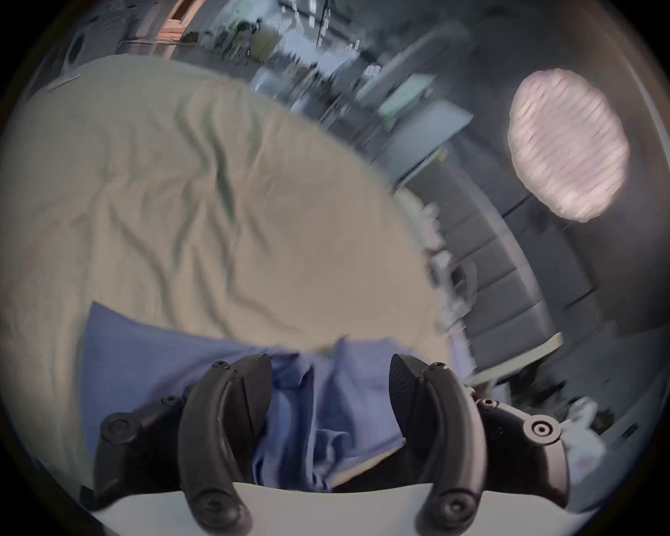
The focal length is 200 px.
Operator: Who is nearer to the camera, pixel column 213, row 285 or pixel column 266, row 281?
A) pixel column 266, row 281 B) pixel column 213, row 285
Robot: B
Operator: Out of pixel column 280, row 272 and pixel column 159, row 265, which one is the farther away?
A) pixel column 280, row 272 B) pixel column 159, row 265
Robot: A
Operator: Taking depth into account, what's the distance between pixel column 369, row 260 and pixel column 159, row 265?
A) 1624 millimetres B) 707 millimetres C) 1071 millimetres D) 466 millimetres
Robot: D
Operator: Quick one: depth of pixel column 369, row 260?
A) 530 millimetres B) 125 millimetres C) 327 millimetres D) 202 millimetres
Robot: A
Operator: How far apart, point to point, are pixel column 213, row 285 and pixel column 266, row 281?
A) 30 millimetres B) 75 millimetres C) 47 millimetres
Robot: B
